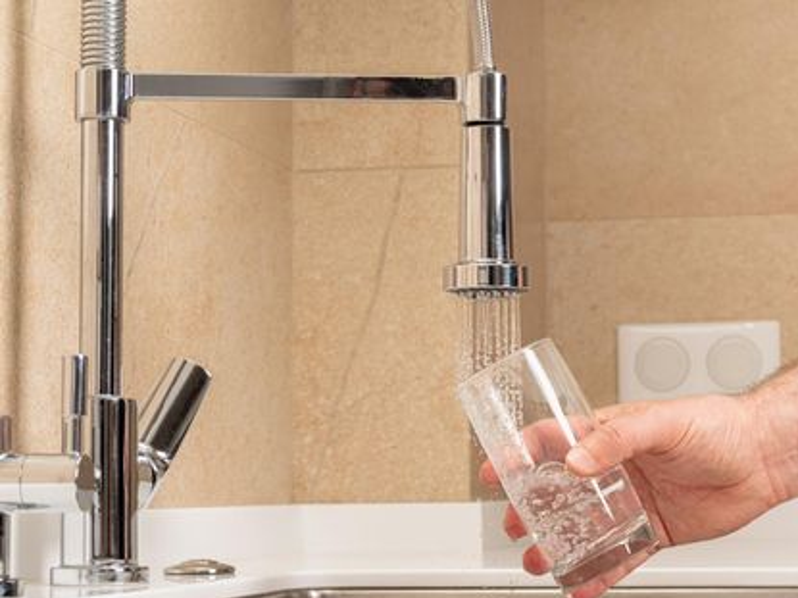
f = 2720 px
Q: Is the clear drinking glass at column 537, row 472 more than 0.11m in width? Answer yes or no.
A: no
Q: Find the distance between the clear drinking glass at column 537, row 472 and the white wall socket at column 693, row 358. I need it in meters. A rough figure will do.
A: about 1.1m
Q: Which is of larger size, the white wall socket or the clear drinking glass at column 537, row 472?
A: the white wall socket
